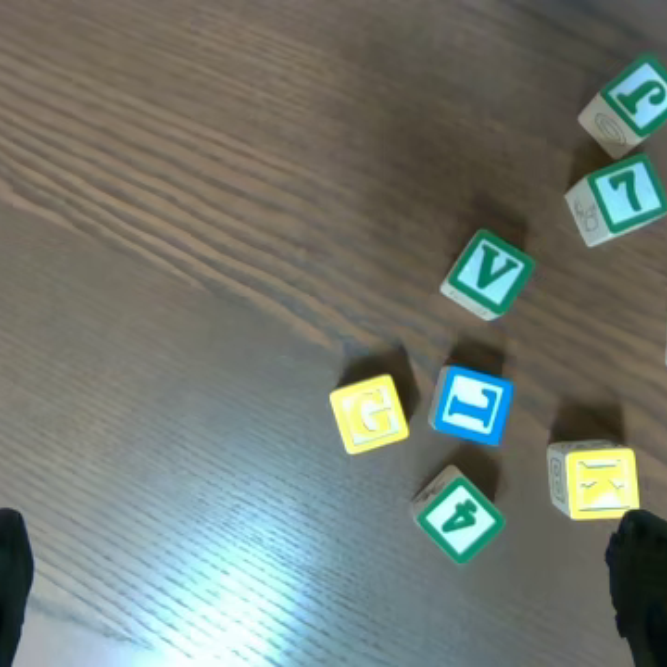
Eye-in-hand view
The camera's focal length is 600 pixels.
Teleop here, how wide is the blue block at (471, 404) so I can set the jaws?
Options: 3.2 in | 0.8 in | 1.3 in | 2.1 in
1.3 in
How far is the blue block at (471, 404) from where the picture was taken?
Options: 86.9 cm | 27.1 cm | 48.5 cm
27.1 cm
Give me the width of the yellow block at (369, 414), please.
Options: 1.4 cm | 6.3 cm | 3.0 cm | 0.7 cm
3.0 cm
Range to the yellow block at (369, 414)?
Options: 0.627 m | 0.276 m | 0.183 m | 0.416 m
0.276 m
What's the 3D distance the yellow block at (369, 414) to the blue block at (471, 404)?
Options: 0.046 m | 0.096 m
0.046 m
